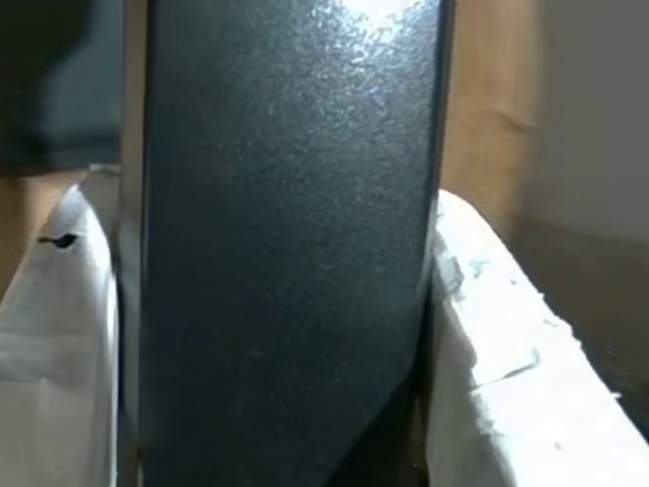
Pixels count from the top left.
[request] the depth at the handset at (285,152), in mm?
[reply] 122 millimetres
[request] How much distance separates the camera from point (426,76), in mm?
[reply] 120 millimetres
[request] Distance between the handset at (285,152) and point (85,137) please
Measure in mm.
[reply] 201 millimetres
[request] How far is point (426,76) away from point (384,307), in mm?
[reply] 32 millimetres
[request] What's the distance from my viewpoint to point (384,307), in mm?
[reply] 123 millimetres
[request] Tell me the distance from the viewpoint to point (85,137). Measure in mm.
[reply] 304 millimetres
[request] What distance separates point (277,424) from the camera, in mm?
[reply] 124 millimetres
